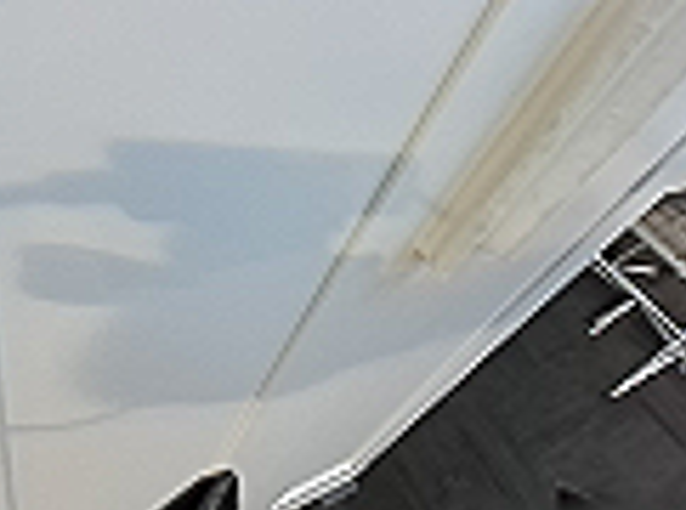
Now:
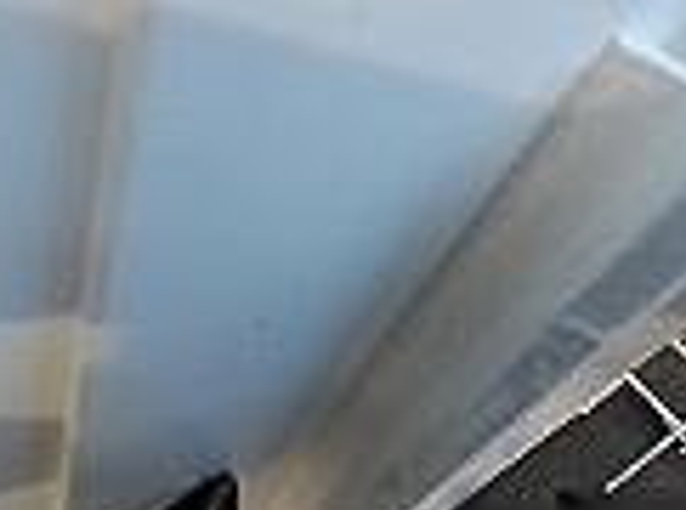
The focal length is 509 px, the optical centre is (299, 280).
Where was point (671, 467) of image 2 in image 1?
[672, 382]
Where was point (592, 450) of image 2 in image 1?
[599, 363]
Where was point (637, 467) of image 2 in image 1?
[641, 377]
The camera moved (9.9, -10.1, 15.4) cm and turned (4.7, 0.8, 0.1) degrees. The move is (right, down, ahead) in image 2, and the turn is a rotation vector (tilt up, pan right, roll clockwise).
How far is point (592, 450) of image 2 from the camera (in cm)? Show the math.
In image 1: (599, 363)
Lens distortion: small
Corrected for the turn = (599, 363) rotated by (-4.7, -0.8, -0.1) degrees = (595, 405)
Disparity in y = 405 - 450 = -45 px
Pixels from centre = 405 - 280 = 125 px
Depth = (focal length * move down - pixels from centre * move ahead) / disparity = (509 * (-10.1) - 125 * 15.4) / (-45) = (-5140.9 - 1925) / (-45) = -7065.9 / (-45) = 157.0 cm
